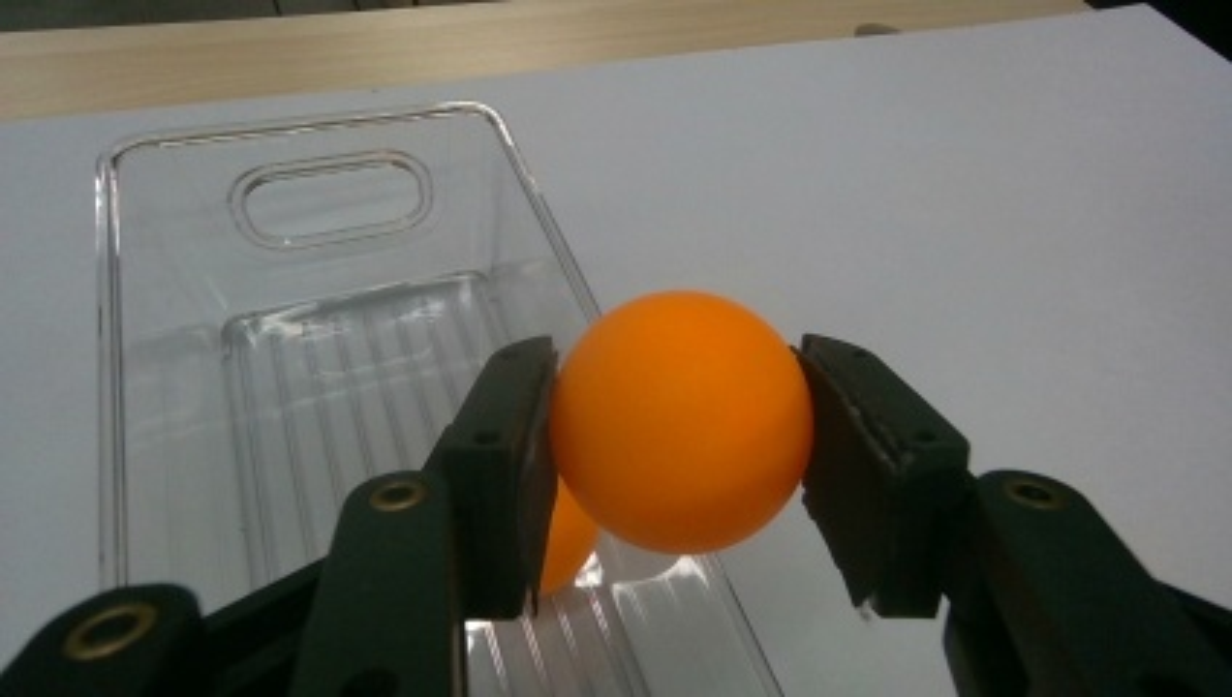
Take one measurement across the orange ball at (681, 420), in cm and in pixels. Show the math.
Actual size ≈ 3.2 cm
Edge pixels: (625, 534), (739, 306)
Apparent size = √((739 − 625)² + (534 − 306)²) = 255 px
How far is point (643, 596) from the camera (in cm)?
18.7
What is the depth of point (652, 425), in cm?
7.2
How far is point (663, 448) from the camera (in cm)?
7.2
